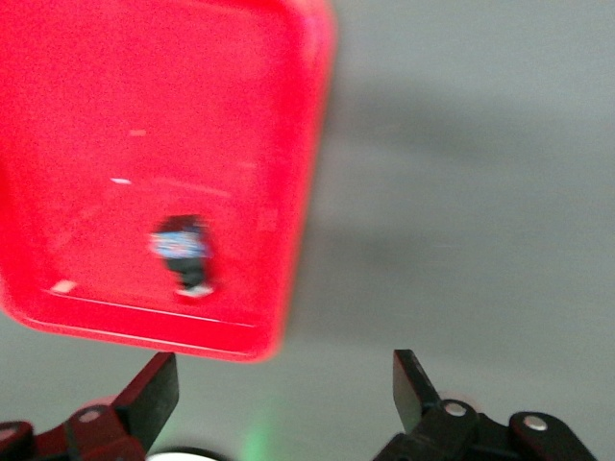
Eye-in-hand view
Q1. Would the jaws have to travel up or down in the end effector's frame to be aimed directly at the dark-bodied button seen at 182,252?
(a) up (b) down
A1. a

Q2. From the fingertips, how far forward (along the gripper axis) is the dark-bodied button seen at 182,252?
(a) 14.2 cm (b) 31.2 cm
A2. a

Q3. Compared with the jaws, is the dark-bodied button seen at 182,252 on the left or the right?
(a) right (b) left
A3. b

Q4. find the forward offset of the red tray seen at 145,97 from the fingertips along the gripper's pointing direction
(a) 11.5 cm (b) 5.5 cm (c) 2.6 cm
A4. a

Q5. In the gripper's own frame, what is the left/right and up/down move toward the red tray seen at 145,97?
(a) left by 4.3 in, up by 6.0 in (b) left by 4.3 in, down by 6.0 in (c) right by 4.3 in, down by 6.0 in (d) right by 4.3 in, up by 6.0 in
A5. a

